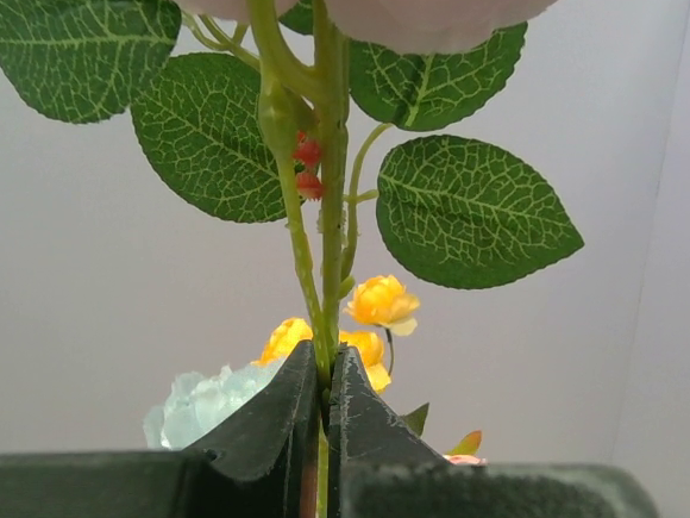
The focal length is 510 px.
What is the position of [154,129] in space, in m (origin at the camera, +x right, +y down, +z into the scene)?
(-0.041, -0.028, 0.110)

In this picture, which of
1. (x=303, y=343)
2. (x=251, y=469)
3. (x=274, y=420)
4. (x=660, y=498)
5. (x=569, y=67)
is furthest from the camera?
(x=660, y=498)

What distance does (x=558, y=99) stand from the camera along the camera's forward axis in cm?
64.8

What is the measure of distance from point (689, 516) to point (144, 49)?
97.3 cm

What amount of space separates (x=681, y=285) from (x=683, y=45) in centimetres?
34.7

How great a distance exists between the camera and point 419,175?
0.332 ft

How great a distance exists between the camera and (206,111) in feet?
0.355

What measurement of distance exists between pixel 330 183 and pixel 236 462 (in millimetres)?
57

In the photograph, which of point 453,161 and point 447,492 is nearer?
point 447,492

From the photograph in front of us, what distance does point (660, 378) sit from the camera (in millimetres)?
789

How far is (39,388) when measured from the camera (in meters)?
0.473

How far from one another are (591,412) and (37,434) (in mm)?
775

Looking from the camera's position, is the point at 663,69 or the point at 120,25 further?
the point at 663,69

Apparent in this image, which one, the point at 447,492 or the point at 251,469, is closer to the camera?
the point at 447,492

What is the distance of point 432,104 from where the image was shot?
0.103 metres

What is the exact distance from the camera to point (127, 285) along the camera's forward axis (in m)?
0.489

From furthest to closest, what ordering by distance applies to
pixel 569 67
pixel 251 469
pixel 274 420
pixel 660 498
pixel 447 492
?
1. pixel 660 498
2. pixel 569 67
3. pixel 274 420
4. pixel 251 469
5. pixel 447 492

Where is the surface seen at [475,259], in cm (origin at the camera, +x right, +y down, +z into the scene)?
(2.6, 0.0, 10.0)

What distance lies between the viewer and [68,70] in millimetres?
93

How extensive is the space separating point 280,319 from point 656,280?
0.607 meters

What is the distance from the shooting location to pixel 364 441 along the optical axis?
0.262 ft

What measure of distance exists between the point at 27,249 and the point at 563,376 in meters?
0.715

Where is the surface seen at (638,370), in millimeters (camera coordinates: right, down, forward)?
(484, 185, 823)
